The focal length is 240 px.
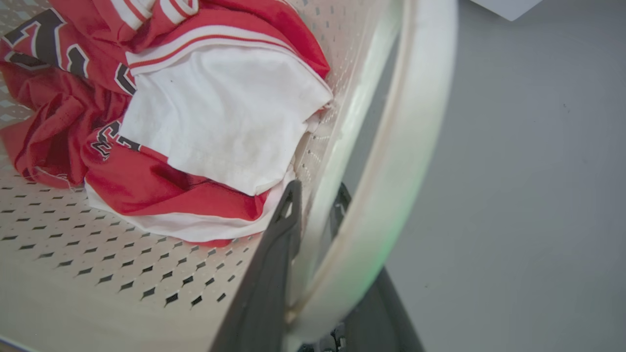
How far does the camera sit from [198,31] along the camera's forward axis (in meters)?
0.184

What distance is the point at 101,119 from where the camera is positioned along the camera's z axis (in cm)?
20.3

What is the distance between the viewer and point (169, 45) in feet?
0.621

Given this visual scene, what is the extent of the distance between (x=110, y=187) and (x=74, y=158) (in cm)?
4.3

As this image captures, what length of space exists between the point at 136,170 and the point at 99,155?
0.035 metres

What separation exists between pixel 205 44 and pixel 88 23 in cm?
9.4

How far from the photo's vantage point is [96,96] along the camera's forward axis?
0.648 ft

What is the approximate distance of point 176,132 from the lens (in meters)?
0.192

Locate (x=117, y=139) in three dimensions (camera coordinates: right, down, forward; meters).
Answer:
(-0.160, -0.028, 0.195)

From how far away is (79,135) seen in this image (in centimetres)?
19.8

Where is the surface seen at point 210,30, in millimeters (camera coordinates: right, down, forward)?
(-77, -110, 183)

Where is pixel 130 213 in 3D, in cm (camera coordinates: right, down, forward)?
(-14.9, 3.3, 19.6)

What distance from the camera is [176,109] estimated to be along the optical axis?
0.628ft

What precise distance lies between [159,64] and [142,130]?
2.17 inches

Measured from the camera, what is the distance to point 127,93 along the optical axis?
0.196 meters

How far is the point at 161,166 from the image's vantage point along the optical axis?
0.672 feet
